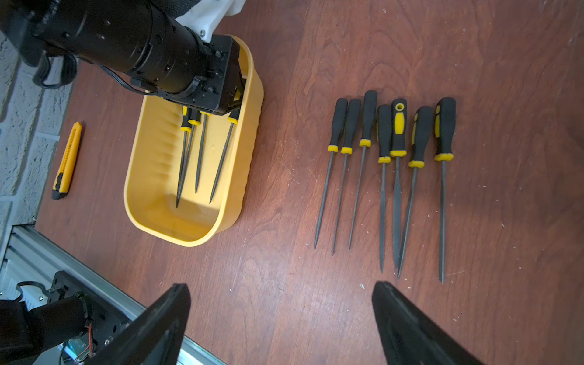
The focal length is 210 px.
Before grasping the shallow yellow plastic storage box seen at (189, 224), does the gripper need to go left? yes
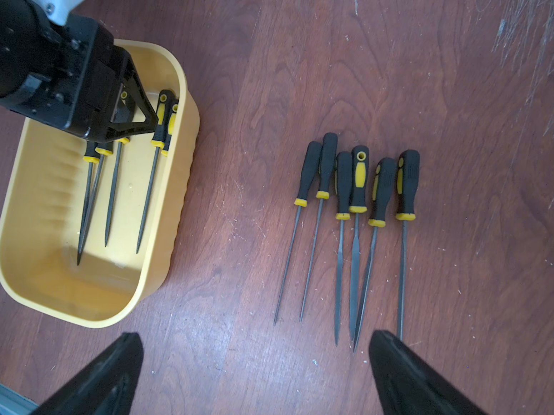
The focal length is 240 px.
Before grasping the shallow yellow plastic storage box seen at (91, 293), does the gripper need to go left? yes
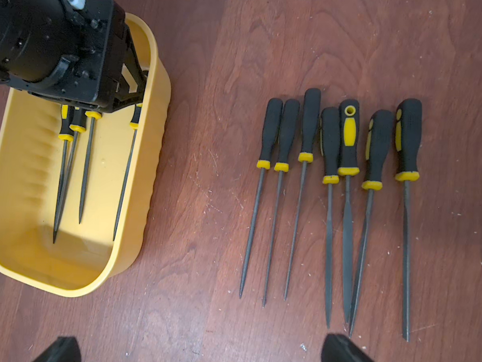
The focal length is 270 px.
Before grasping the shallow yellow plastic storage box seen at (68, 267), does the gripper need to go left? yes
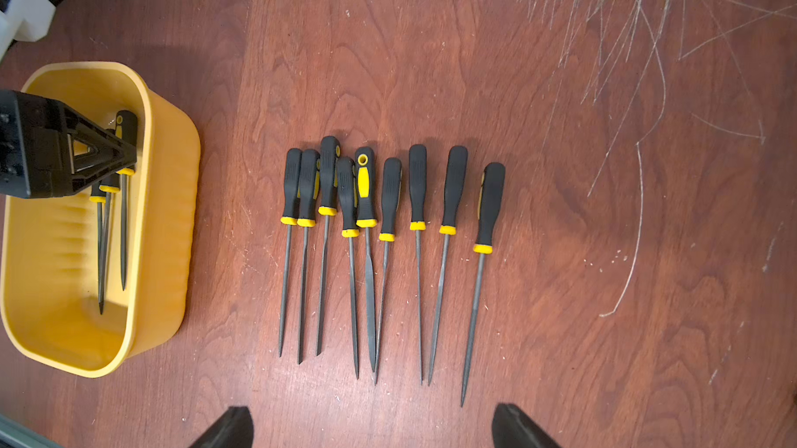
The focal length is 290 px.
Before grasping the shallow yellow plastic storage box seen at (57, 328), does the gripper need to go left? yes
